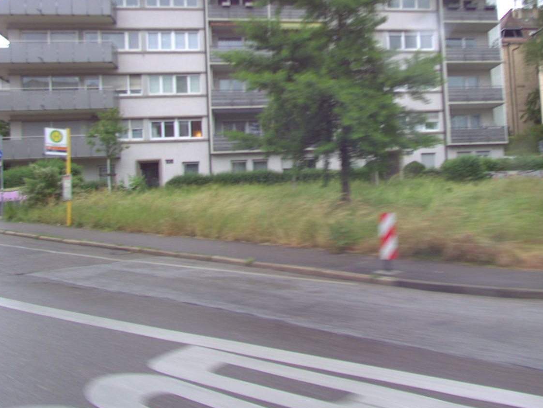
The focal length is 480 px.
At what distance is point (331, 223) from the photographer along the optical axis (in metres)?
10.6

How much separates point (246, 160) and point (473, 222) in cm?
2388

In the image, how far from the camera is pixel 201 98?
3173 centimetres

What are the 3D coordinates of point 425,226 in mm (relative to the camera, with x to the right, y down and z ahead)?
(2953, 423, 9057)

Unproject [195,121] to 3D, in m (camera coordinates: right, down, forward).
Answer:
(-5.58, -5.97, 36.19)

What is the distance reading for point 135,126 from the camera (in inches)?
1249

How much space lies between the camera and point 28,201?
20.7 metres

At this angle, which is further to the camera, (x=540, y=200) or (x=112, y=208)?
(x=112, y=208)

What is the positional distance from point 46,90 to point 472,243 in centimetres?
2832

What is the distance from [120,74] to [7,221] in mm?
17113

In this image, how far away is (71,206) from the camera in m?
17.7

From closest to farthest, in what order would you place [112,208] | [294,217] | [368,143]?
[294,217], [368,143], [112,208]

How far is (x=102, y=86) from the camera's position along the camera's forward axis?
30.1m

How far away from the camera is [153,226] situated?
13394mm

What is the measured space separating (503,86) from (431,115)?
21928 millimetres

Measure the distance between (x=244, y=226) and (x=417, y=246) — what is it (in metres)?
4.68

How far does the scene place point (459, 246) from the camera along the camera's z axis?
8.44 metres

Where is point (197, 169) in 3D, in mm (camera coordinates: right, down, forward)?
(-4519, -2067, 30160)

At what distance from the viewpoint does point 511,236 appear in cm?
824

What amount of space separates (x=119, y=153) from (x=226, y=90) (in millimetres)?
7860

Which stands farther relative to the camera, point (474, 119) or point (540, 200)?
point (474, 119)

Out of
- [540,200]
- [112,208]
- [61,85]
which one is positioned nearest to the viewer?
[540,200]

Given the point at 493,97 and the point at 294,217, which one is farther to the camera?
the point at 493,97
